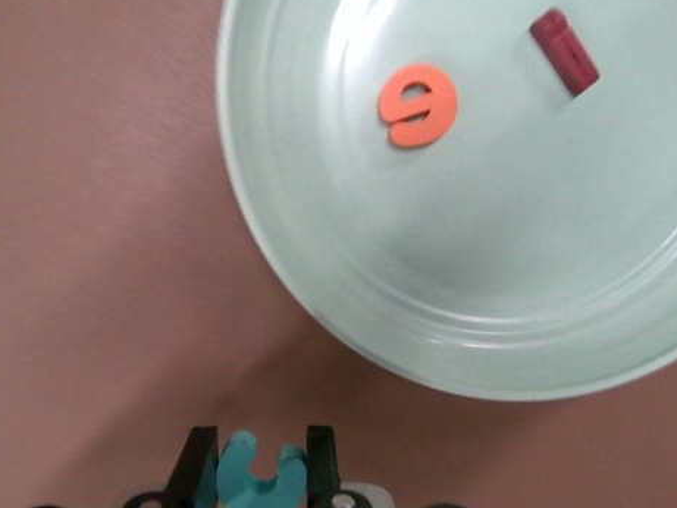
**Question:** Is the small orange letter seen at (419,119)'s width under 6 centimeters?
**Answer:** yes

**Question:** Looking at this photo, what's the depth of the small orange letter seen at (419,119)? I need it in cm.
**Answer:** roughly 18.9 centimeters

